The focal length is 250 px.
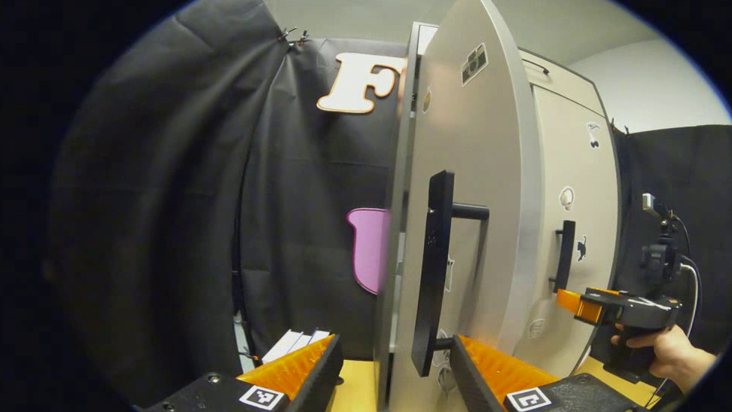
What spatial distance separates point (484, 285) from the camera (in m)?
0.122

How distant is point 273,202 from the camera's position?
68.0cm

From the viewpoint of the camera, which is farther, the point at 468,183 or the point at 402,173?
the point at 402,173

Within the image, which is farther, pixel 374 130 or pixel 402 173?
pixel 374 130

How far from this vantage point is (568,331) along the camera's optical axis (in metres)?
0.298

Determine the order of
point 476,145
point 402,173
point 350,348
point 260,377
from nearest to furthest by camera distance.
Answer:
point 260,377
point 476,145
point 402,173
point 350,348

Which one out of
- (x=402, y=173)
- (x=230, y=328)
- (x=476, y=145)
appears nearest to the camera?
(x=476, y=145)

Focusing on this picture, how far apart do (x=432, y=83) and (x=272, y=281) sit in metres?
0.676

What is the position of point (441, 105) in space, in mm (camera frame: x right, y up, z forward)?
(80, 131, 241)

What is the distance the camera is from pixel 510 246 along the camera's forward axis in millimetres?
105

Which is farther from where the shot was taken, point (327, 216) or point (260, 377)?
point (327, 216)

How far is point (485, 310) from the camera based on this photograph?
0.115m

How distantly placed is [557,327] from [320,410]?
0.489 metres

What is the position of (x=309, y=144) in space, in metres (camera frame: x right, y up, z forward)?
(-0.175, 0.214, 0.708)

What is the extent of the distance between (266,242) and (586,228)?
0.794 meters

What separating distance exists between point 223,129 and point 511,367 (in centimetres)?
71.2

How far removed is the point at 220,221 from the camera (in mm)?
554

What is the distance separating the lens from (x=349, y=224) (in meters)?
0.700

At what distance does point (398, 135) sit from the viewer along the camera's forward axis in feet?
1.176

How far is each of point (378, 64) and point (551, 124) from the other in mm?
615

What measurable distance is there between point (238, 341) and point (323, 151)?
29.03 inches

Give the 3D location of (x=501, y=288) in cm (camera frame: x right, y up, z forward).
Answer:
(7.1, -4.8, 10.4)

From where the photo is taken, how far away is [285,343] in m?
0.430
